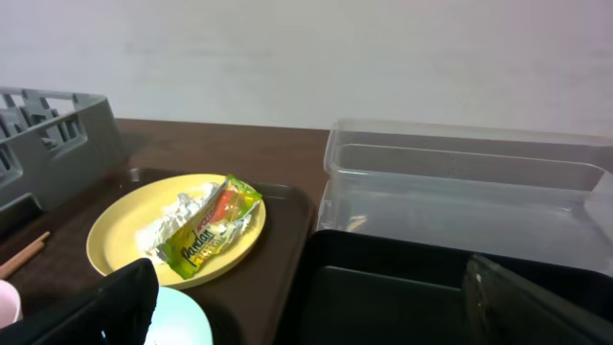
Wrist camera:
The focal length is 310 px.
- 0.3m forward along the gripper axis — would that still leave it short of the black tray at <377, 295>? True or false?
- False
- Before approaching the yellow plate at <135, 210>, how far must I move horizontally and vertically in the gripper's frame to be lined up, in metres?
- Left 0.206m, down 0.128m
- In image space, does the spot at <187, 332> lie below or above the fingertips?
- Below
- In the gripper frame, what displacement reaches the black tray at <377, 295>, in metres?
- Right 0.067m, down 0.151m, forward 0.140m
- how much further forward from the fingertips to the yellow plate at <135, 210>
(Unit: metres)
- ~0.249m
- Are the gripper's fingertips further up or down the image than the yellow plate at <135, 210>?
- Down
